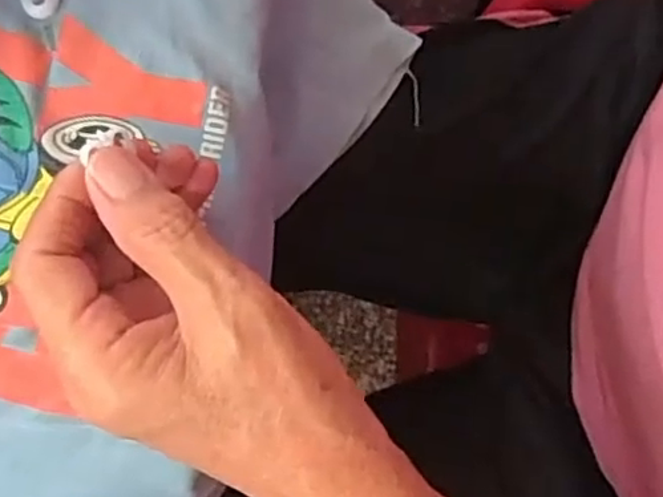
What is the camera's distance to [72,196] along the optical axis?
226mm

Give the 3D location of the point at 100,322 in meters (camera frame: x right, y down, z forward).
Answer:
(-0.066, 0.021, 0.216)

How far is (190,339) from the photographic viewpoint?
0.712ft

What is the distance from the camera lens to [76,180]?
22.7cm

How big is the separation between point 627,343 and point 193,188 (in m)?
0.216

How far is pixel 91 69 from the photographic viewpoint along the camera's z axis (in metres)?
0.297

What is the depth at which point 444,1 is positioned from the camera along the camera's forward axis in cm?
90.2

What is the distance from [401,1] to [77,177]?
0.729m

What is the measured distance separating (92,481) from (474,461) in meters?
0.210

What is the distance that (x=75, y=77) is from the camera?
295mm

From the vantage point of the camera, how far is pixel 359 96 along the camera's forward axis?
1.183 ft

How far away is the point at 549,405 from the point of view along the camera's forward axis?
1.364 feet

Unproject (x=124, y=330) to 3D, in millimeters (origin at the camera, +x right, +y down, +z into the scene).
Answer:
(-60, 23, 219)

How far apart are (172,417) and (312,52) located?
0.635ft

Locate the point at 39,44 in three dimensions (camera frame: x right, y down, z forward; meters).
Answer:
(-0.117, -0.082, 0.297)

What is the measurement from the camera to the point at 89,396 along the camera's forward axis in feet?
0.693
